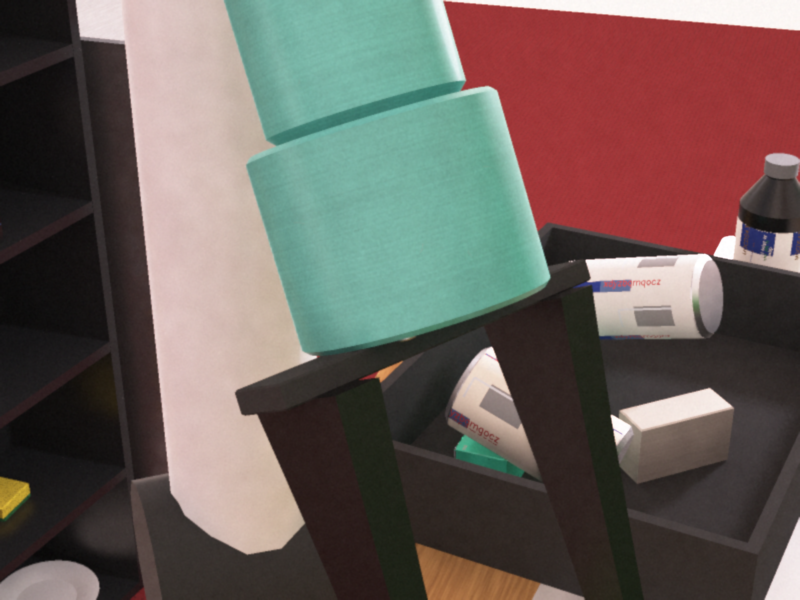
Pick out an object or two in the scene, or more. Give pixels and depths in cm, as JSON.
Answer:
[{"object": "can", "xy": [656, 297], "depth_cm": 102.4}]

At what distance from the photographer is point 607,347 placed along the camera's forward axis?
1168mm

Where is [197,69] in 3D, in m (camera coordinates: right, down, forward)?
(-0.085, -0.096, 0.550)

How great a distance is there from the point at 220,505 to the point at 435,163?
41.1 centimetres

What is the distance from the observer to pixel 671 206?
376.1 centimetres

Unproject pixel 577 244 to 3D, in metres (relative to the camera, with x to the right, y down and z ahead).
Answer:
(0.165, -0.052, 1.220)

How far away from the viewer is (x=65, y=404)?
2.18 m

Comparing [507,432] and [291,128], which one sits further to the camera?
[507,432]

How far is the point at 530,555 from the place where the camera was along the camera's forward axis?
88.3 cm

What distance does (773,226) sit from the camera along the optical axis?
3.873 feet

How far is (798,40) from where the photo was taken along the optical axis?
17.104ft

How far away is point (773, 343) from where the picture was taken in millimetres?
1167

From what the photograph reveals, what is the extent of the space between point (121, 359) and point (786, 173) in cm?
127.3

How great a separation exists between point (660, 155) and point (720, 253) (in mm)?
2842

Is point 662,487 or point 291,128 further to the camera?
point 662,487

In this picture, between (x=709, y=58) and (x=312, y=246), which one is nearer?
(x=312, y=246)

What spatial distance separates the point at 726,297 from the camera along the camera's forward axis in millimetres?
1170

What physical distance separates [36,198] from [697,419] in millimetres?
1270
